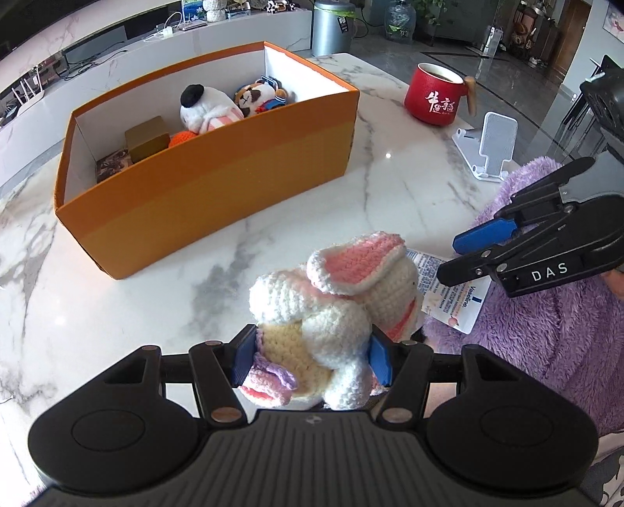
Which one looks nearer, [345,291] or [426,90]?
[345,291]

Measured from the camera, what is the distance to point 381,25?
1.938 m

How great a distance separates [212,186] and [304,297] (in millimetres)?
169

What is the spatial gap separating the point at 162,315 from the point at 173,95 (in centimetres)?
29.8

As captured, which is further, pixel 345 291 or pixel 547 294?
pixel 547 294

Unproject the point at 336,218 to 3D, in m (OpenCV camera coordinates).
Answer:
(0.026, -0.046, 0.309)

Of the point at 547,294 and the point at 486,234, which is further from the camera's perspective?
the point at 486,234

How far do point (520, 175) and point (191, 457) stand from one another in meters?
0.289

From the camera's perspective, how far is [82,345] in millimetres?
214

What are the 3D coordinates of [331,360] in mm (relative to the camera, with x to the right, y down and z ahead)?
(8, 41, 116)

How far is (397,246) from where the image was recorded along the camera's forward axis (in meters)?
0.154

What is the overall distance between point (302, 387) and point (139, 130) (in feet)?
1.256

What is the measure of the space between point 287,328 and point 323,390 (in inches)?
1.35

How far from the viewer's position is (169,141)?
0.322 m

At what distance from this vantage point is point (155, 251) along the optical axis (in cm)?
25.7

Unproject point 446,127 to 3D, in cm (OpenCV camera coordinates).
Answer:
(23.3, -23.5, 43.2)

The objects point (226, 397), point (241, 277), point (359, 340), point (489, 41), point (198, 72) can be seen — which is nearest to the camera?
point (226, 397)

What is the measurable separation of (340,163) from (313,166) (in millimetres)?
40

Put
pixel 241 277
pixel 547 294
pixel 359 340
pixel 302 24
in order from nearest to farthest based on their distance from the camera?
pixel 359 340 < pixel 547 294 < pixel 241 277 < pixel 302 24

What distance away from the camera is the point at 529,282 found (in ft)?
0.443

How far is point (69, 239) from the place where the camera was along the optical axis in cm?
27.8

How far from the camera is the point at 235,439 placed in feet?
0.171

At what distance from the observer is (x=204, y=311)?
0.246m
